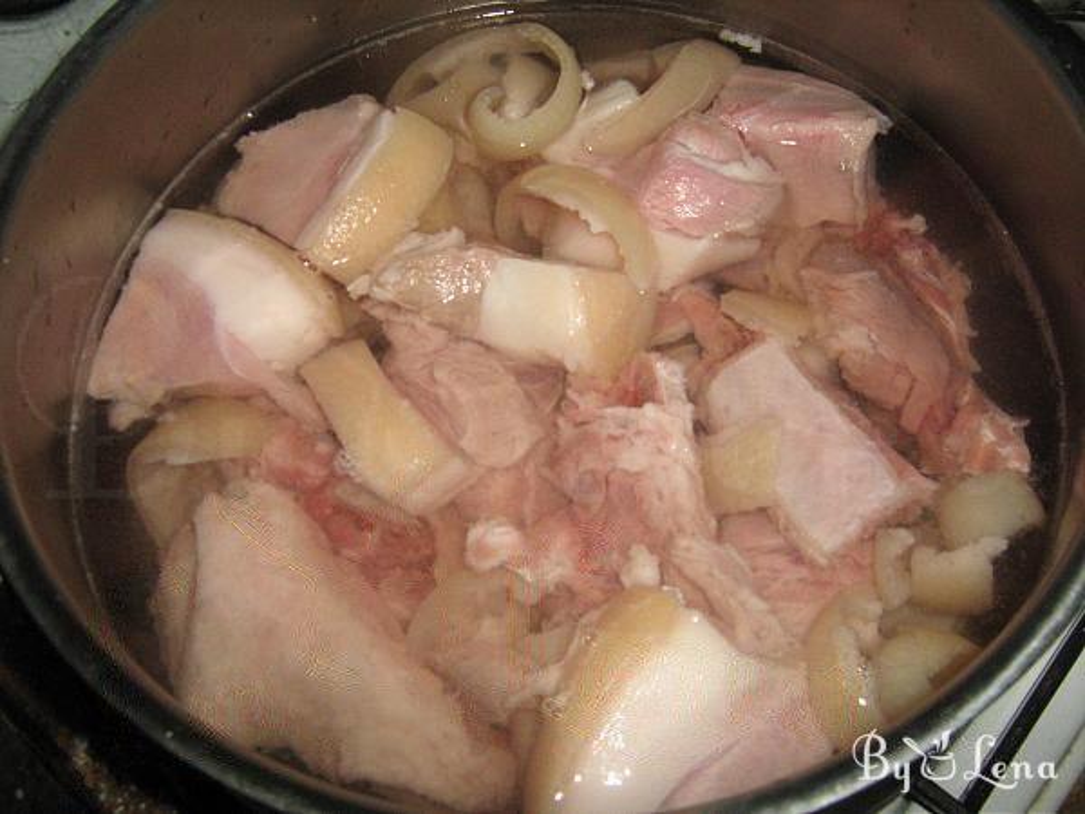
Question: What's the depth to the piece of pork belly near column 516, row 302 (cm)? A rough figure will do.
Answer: 35 centimetres.

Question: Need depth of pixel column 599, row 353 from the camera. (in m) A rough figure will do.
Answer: 0.35 metres.

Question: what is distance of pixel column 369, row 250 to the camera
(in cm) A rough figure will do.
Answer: 36 centimetres.

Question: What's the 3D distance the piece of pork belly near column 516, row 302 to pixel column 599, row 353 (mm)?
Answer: 22 millimetres.

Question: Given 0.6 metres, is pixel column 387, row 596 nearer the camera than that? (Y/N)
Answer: Y.

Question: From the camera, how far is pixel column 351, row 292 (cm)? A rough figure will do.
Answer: 36 centimetres.

